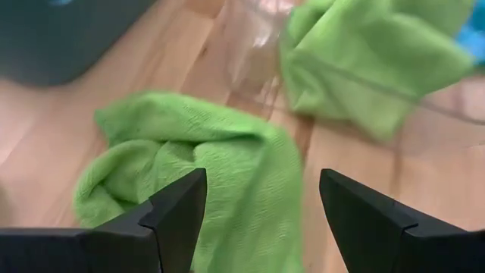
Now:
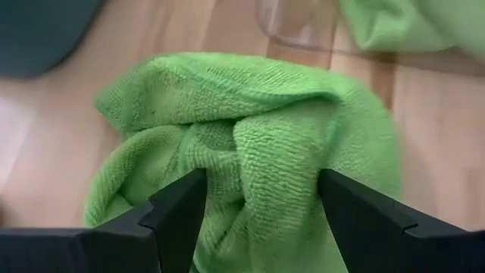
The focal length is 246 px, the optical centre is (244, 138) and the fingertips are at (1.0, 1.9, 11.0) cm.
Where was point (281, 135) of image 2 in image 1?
[226, 157]
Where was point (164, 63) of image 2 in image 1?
[156, 98]
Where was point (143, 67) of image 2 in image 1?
[139, 99]
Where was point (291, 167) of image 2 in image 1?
[230, 179]
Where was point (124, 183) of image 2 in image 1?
[106, 177]
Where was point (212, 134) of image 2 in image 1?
[180, 150]
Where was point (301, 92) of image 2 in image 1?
[241, 132]
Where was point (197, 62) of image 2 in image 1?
[177, 101]
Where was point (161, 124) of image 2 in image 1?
[143, 138]
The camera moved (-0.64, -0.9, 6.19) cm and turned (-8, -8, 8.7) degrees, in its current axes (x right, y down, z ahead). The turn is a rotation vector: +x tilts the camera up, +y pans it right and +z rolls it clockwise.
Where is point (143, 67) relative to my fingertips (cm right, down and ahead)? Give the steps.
In image 1: (139, 99)
Lens distortion: small
Corrected for the turn = (139, 99) rotated by (8, 8, -8.7) degrees = (168, 79)
Disparity in x = 168 - 143 = 25 px
Pixels from centre = 168 - 244 = -76 px
Depth = (focal length · move right - pixels from centre · move ahead) / disparity = (246 · (-0.64) - (-76) · 6.19) / 25 = (-157.44 - (-470.44)) / 25 = 313 / 25 = 12.5 cm
Right of the camera = (x - centre x) · depth / focal length = (143 - 244) · 12.5 / 246 = -5.1 cm
Down from the camera = (y - centre y) · depth / focal length = (67 - 138) · 12.5 / 246 = -3.6 cm
From the fingertips = (right, down, depth) - fingertips = (-5.1, -3.6, 12.5) - (1.0, 1.9, 11.0) = (-6.1, -5.5, 1.5) cm
Would the fingertips close on that exact spot? no
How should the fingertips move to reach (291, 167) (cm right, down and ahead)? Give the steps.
In image 1: (230, 179)
Lens distortion: small
Corrected for the turn = (230, 179) rotated by (8, 8, -8.7) degrees = (268, 143)
Disparity in y = 143 - 167 = -24 px
Pixels from centre = 143 - 138 = 5 px
Depth = (focal length · move down - pixels from centre · move ahead) / disparity = (246 · (-0.9) - 5 · 6.19) / (-24) = (-221.4 - 30.95) / (-24) = -252.35 / (-24) = 10.5 cm
Right of the camera = (x - centre x) · depth / focal length = (291 - 244) · 10.5 / 246 = 2.0 cm
Down from the camera = (y - centre y) · depth / focal length = (167 - 138) · 10.5 / 246 = 1.2 cm
From the fingertips = (right, down, depth) - fingertips = (2.0, 1.2, 10.5) - (1.0, 1.9, 11.0) = (1.0, -0.7, -0.5) cm
Would the fingertips close on that exact spot? yes
